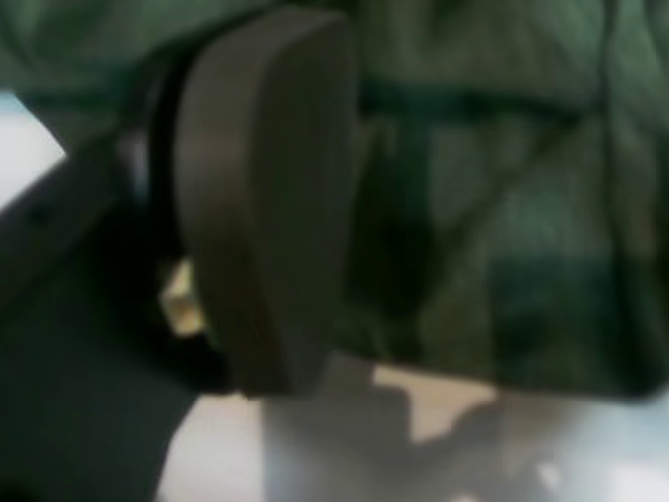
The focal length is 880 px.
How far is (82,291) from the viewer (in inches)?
3.19

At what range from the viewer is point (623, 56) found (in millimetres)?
144

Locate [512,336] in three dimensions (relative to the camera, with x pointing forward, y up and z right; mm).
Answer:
(173, -17, 35)

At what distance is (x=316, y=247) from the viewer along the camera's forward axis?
0.102 metres

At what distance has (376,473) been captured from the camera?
0.641 ft

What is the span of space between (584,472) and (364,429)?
0.154ft

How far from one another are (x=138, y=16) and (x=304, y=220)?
87 millimetres

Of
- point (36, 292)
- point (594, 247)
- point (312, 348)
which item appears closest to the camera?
point (36, 292)

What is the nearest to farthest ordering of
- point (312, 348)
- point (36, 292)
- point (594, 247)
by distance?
point (36, 292), point (312, 348), point (594, 247)

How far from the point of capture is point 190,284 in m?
0.089

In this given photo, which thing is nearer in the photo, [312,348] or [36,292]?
[36,292]

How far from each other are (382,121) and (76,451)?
99 millimetres

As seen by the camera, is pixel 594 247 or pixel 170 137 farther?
pixel 594 247

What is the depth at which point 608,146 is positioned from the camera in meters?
0.150

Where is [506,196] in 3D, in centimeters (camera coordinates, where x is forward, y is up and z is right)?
(16.3, 1.0, 3.2)

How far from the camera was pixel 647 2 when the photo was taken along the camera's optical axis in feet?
0.462

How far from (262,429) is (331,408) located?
0.053 feet

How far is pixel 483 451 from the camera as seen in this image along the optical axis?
0.612 feet

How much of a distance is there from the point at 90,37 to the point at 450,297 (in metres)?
0.082

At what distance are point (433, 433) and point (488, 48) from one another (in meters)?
0.082

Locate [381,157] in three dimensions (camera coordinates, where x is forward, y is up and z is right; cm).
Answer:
(17.0, 1.8, 0.9)

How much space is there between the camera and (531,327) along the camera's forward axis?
17.1cm
